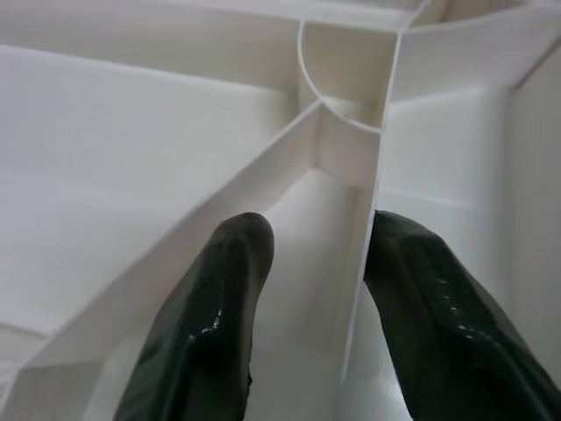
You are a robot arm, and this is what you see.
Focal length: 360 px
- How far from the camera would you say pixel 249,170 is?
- About 11.9 cm.
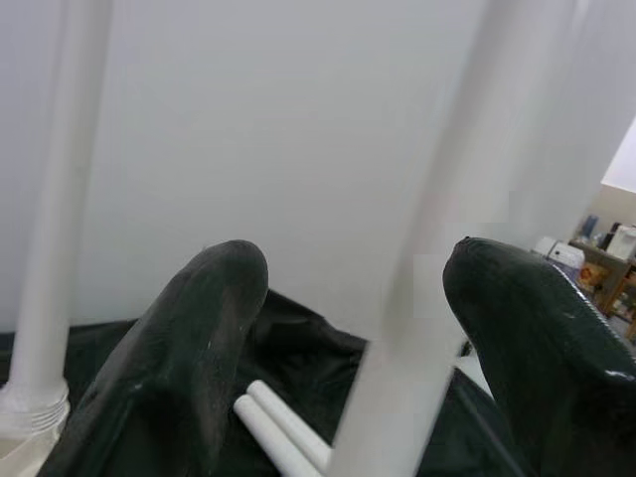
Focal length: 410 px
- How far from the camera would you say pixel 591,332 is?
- About 5.8 cm.
